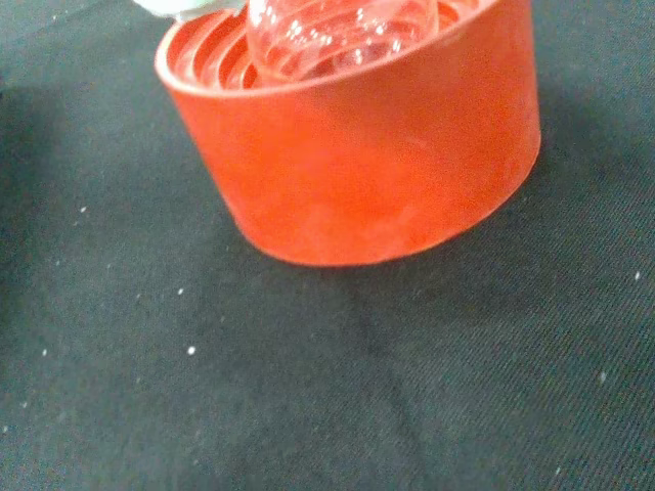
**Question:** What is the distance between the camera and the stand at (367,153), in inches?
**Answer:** About 5 in.

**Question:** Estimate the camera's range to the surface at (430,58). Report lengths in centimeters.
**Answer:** About 13 cm.

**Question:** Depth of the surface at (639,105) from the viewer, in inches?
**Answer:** The camera is 7 in from the surface at (639,105).

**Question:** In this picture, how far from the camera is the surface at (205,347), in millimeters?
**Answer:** Approximately 150 mm.

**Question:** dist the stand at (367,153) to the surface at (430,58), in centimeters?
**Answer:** About 2 cm.

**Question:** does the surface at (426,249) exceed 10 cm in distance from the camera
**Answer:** Yes.

